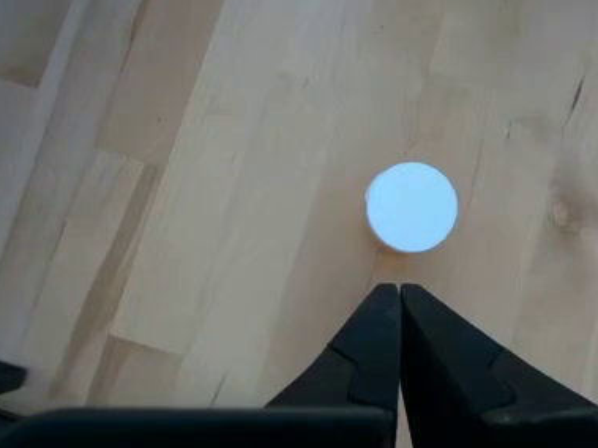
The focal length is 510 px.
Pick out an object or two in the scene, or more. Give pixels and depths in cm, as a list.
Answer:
- white-capped orange bottle (411,207): 24.8 cm

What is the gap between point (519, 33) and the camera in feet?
1.066

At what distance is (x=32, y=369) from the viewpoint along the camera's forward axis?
0.315 m

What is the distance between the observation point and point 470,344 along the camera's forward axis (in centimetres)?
7.5

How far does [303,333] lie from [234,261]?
6.1cm

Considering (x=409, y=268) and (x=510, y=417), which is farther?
(x=409, y=268)

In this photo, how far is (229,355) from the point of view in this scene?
309 mm

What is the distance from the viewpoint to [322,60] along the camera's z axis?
0.330 meters

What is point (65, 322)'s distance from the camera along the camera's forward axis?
317mm

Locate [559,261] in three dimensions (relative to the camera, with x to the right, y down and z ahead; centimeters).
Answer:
(16.3, 2.3, 30.5)

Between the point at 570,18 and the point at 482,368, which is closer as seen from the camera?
the point at 482,368

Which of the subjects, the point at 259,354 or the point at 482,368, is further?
the point at 259,354

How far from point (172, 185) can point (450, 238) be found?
6.89 inches

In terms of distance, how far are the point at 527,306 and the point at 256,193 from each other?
0.597 ft

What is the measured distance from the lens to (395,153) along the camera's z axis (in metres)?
0.319

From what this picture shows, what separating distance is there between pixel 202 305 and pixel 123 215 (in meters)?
0.074

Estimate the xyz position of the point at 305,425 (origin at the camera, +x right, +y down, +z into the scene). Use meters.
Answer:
(0.001, 0.014, 0.036)

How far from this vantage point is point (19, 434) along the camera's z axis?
3.7cm
